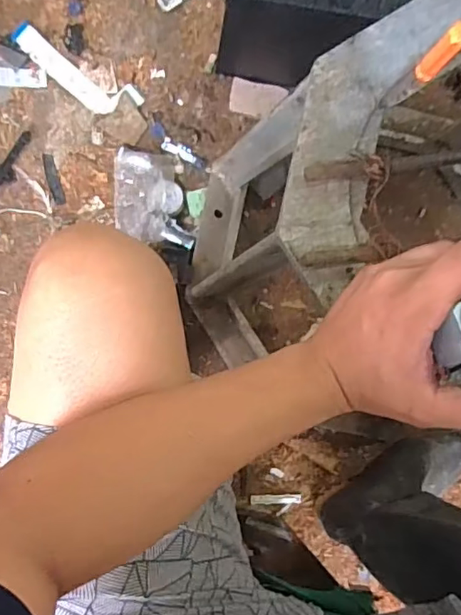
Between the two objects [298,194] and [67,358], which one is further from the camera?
[298,194]

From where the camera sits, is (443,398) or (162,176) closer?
(443,398)

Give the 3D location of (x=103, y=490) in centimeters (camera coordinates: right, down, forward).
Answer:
(-6.7, 9.6, 27.4)

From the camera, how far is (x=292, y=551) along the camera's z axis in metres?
0.82

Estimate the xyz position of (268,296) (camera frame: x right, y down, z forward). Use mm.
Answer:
(58, -16, 872)

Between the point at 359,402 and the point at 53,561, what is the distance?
0.631 feet

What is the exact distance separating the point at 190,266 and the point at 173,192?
118 mm

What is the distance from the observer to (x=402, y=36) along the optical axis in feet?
1.79

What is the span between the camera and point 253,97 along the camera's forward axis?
887mm

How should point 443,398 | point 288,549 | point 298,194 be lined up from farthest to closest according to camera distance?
point 288,549 → point 298,194 → point 443,398

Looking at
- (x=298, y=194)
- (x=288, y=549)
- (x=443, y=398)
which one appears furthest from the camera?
(x=288, y=549)

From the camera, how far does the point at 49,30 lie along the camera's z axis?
2.805 ft

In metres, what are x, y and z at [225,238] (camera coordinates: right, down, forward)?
(-0.010, -0.102, 0.842)

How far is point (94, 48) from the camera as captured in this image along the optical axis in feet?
2.85

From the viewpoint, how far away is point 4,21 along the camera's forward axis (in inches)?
32.93

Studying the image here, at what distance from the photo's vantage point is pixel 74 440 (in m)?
0.28

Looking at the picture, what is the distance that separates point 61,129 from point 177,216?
218 millimetres

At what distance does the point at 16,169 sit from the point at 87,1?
0.943ft

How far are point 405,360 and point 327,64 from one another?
13.18 inches

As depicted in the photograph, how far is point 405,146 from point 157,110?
1.266 feet

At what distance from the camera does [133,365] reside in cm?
33.6

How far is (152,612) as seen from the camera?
0.34 m

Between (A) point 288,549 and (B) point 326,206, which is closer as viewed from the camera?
(B) point 326,206
